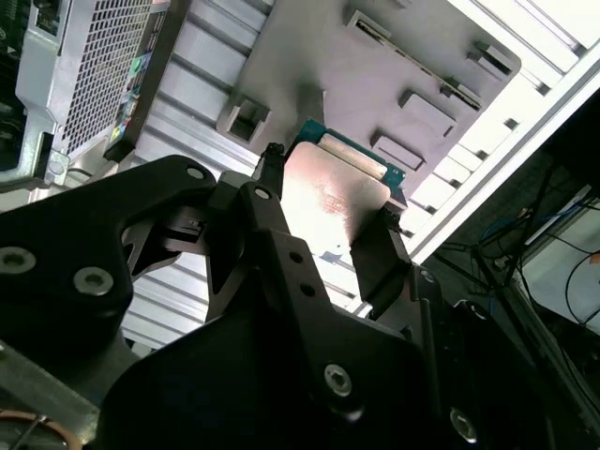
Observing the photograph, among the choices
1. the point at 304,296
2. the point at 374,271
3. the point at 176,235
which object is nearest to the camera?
the point at 304,296

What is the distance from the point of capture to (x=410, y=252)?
1.510 ft

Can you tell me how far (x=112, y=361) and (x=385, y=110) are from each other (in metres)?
0.345

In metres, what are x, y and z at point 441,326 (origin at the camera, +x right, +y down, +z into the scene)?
(0.035, 0.026, 0.091)

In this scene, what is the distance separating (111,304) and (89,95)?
24.3cm

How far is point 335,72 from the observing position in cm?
34.3

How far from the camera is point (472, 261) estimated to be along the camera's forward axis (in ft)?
4.401

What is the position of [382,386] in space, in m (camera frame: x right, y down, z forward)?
(0.016, 0.032, 0.072)

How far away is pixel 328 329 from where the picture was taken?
71 mm

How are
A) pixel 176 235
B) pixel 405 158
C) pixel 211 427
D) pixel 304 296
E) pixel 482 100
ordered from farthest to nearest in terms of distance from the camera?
pixel 405 158, pixel 482 100, pixel 176 235, pixel 304 296, pixel 211 427

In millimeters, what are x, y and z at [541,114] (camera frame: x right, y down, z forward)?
(240, -107, 364)

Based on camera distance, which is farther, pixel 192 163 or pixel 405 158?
pixel 405 158

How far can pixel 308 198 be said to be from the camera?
5.70 inches

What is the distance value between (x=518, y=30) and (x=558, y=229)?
45.88 inches

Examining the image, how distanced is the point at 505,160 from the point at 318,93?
214mm

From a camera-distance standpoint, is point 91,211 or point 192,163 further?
point 192,163

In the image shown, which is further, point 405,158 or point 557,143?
point 557,143

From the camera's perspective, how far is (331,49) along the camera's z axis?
332 mm

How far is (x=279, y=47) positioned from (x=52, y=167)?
21.0cm

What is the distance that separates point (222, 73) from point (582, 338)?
1926 mm

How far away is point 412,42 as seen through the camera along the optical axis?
0.326 meters

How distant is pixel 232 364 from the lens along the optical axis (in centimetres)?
6.5

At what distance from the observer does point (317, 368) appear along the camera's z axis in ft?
0.203
